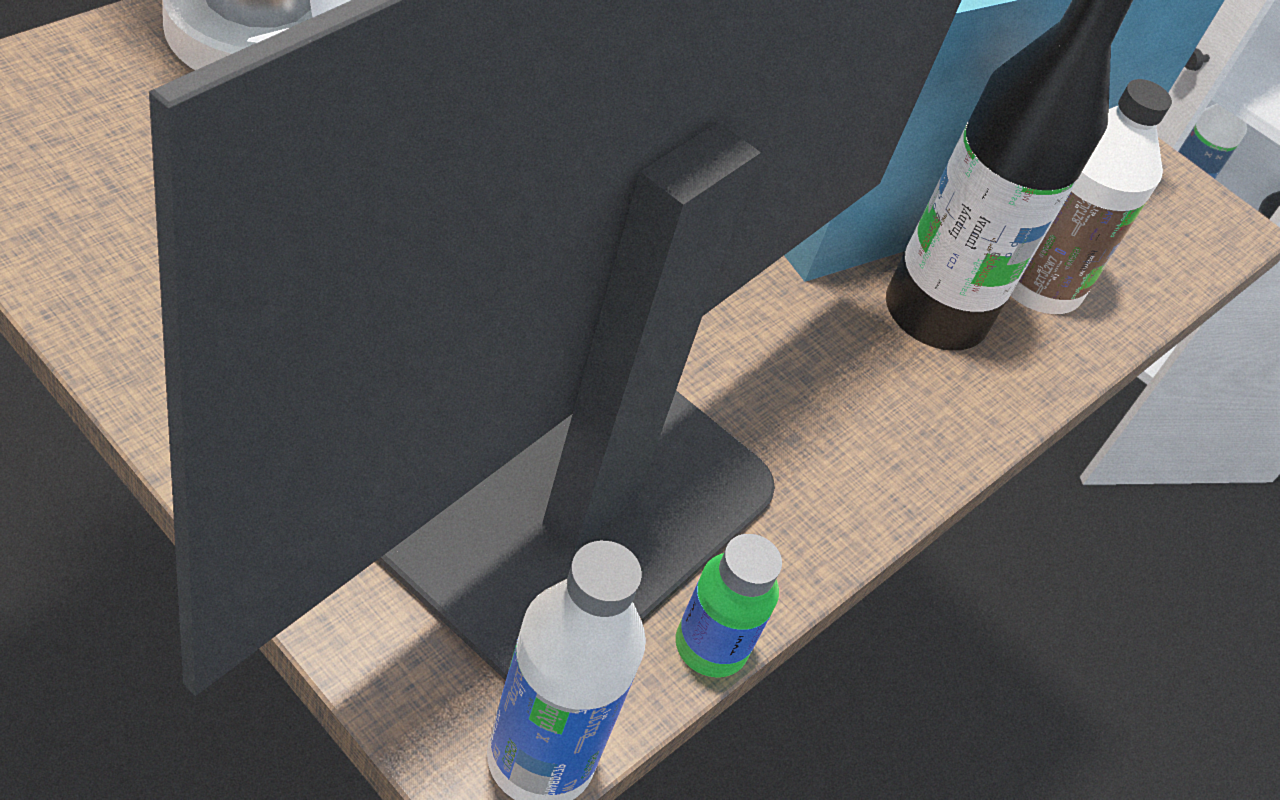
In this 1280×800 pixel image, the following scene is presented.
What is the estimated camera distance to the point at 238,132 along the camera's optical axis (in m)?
0.415

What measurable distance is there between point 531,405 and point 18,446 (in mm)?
1346

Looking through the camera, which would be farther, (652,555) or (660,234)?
(652,555)

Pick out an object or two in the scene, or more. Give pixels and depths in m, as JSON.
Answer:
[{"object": "bottle", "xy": [1099, 204], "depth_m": 0.976}]

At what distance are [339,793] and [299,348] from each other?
1252 millimetres

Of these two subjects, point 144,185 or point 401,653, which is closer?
point 401,653

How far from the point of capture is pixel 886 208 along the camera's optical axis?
1.006m

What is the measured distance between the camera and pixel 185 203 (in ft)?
1.367

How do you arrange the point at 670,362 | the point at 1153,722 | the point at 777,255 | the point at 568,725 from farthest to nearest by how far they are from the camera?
1. the point at 1153,722
2. the point at 777,255
3. the point at 670,362
4. the point at 568,725

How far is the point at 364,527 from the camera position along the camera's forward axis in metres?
0.657

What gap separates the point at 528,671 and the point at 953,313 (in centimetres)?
44.7

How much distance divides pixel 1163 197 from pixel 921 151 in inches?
11.81

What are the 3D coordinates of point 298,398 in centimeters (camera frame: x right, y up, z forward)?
(-12.3, 0.1, 53.7)

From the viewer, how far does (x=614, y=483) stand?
812mm

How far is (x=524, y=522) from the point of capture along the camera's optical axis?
0.840m

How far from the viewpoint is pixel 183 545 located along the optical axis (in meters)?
0.547

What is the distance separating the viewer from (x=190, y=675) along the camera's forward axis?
62.2 centimetres

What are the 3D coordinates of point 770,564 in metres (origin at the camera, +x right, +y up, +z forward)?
(0.067, -0.084, 0.761)
